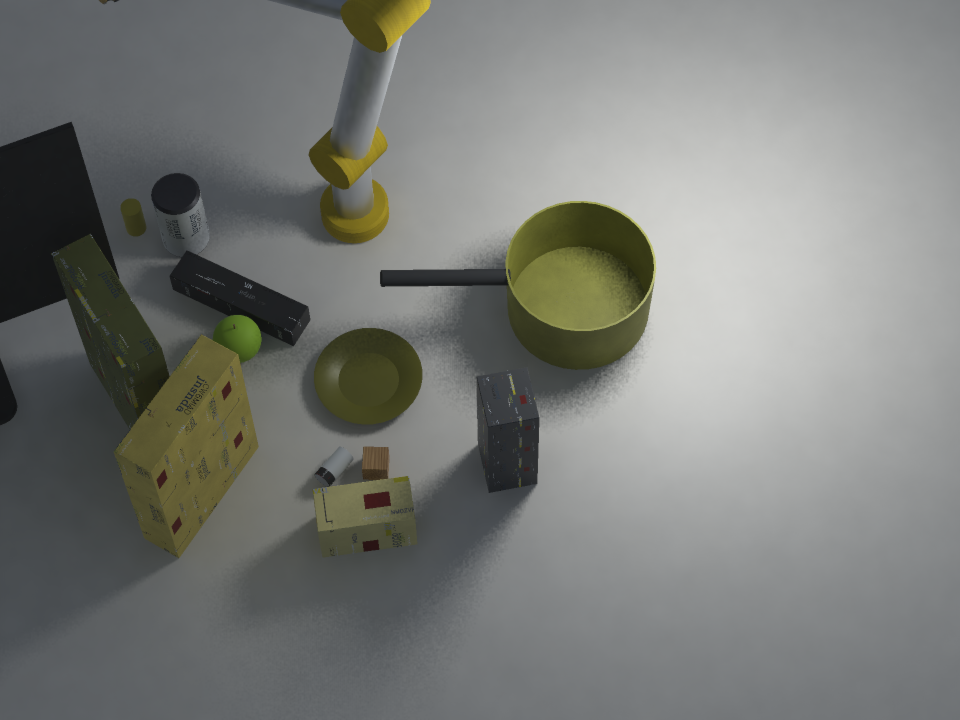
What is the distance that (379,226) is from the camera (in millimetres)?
3125

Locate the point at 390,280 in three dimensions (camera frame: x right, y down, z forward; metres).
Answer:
(-0.117, -0.104, 2.949)

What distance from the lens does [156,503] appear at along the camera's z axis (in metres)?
2.776

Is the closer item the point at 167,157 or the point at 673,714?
the point at 673,714

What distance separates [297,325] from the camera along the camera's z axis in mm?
3039

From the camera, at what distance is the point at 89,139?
10.575 feet

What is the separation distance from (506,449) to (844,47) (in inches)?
34.34

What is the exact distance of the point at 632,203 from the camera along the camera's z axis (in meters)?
3.165

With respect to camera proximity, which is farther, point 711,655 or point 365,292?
point 365,292

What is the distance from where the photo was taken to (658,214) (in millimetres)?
3156

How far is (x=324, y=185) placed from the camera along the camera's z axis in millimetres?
3184

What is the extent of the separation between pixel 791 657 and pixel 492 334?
0.600 m

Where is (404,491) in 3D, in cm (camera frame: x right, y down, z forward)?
(-9.6, 16.8, 287.0)

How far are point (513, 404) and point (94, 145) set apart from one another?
811 millimetres

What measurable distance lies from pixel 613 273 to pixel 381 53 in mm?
571

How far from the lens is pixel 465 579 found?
290.3cm

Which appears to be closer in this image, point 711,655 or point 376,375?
point 711,655
